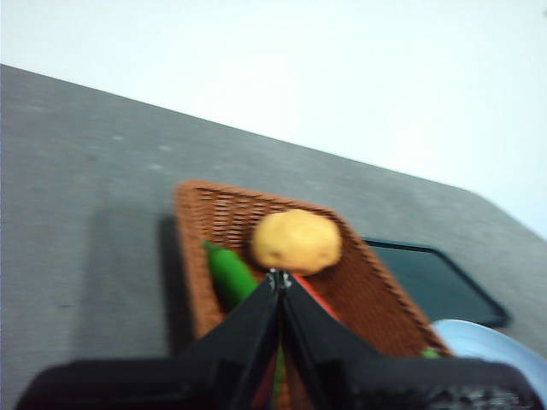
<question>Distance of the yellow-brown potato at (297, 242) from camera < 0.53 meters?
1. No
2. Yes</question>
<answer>2.</answer>
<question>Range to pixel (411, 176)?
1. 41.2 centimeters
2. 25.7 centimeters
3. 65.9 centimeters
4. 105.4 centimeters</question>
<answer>4.</answer>
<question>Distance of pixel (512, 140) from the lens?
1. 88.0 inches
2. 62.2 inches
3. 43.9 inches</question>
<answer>3.</answer>
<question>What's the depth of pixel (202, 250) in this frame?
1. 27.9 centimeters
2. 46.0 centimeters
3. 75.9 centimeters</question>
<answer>1.</answer>
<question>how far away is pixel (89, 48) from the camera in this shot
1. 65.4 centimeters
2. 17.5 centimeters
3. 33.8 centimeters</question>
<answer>1.</answer>
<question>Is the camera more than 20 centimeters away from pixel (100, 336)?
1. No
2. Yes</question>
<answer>2.</answer>
